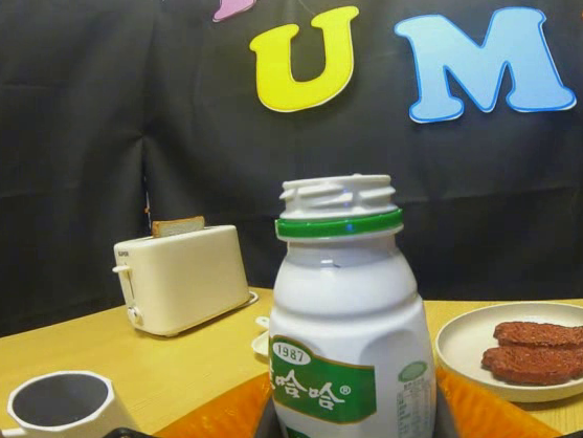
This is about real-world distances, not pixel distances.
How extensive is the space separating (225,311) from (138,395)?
278mm

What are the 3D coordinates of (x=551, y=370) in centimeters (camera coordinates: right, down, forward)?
(21.4, 15.0, 20.3)

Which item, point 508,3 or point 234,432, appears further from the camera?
point 508,3

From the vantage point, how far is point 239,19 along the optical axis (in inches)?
34.77

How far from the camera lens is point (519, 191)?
21.04 inches

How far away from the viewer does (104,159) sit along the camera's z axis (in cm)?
98.9

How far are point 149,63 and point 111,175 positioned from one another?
1.742ft

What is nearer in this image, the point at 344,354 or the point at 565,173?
the point at 344,354

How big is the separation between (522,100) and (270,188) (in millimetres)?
612

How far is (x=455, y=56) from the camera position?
56.8 cm

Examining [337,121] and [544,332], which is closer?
[544,332]

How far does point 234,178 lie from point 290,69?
13.88 inches

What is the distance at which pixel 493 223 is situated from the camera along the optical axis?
22.35 inches

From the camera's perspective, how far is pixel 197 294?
0.540m

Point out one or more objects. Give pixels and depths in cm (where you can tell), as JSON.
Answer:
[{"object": "plate", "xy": [530, 352], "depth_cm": 24.1}, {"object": "white cup", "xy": [63, 411]}, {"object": "toaster", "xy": [181, 277], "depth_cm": 52.6}]

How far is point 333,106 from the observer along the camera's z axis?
28.83 inches

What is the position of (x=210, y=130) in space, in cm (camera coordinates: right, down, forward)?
(-24.1, -29.0, 94.8)

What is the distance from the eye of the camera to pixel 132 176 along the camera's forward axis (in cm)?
107.2
